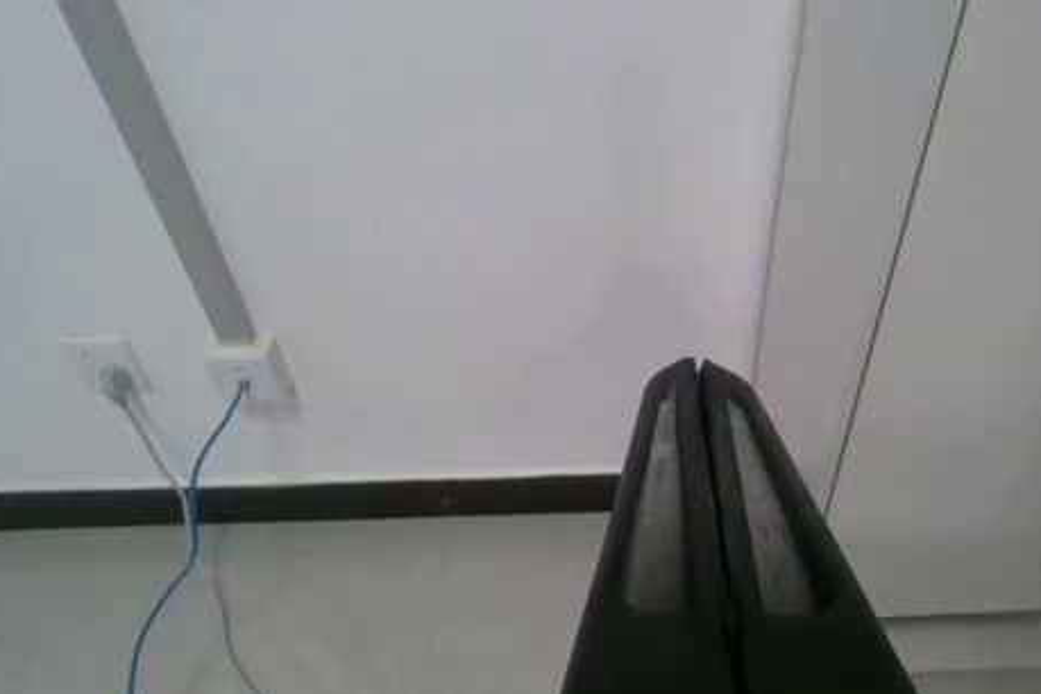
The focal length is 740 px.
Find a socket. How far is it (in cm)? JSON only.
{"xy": [255, 364], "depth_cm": 65.7}
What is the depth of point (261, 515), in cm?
80.4
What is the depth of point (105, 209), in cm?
57.5
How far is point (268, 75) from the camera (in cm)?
52.1
